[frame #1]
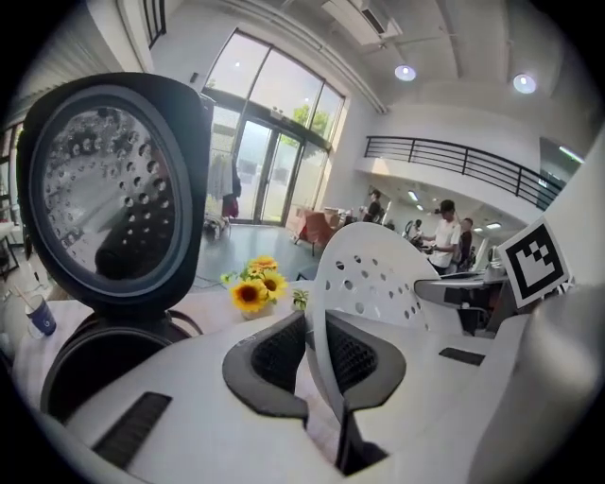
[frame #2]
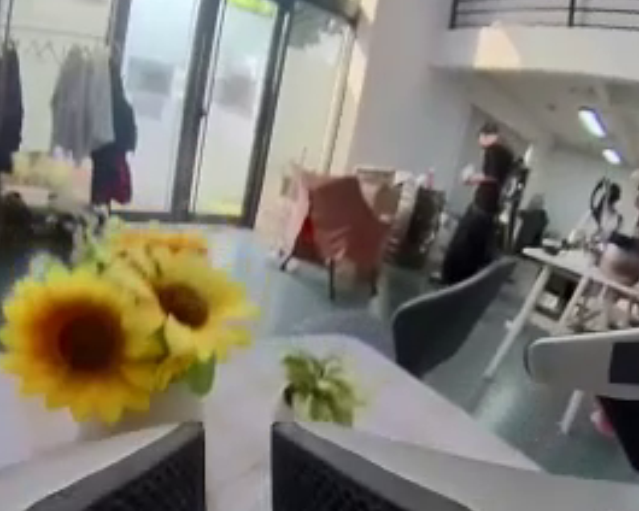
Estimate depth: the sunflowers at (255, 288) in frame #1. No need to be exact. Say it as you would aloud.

thirty-four centimetres

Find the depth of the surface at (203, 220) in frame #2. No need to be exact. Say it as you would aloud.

three hundred forty-seven centimetres

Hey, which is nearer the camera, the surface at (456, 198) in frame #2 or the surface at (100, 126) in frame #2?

the surface at (100, 126) in frame #2

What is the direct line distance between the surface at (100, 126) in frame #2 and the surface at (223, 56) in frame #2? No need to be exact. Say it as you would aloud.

one hundred forty-nine centimetres

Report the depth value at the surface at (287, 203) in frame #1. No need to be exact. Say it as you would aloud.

three hundred seventy-four centimetres

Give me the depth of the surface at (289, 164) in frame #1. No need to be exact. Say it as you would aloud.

three hundred thirty-four centimetres

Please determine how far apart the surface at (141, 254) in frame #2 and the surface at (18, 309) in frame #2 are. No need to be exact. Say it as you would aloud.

eight centimetres

